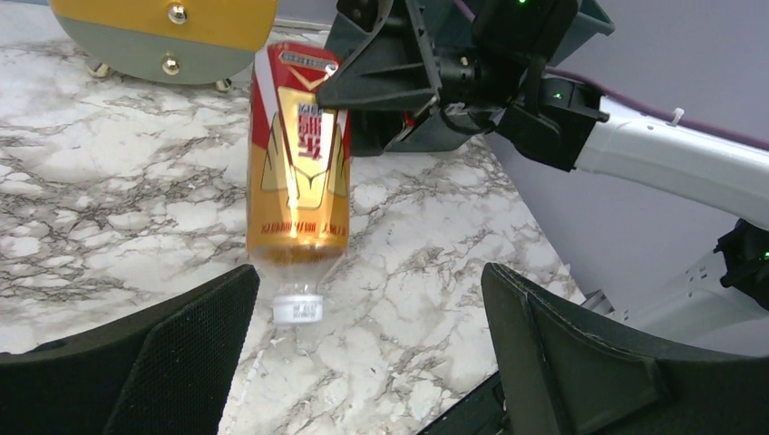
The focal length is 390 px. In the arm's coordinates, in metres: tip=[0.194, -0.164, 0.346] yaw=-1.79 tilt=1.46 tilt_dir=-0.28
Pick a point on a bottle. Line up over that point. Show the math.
Bottle: at (297, 195)
Going straight down, the gripper lands at: (223, 397)
Gap right in the image ≈ -0.015 m (measured in the arm's xy plane; from this camera angle, the point appears right of the landing spot)
Gap up in the image ≈ 0.076 m
Image right, in the arm's axes = (cos(yaw), sin(yaw)) = (cos(-1.79), sin(-1.79)) = (-0.217, -0.976)
Image up, in the arm's axes = (-sin(yaw), cos(yaw)) = (0.976, -0.217)
Move = gap right * image right + gap up * image up = -0.015 * (-0.217, -0.976) + 0.076 * (0.976, -0.217) = (0.077, -0.002) m
Target = tip + move = (0.194, -0.164) + (0.077, -0.002) = (0.271, -0.166) m
Distance to move = sqrt(0.077^2 + (-0.002)^2) = 0.077 m
Lined up already (within 0.02 m)? 0.077 >= 0.02, so no
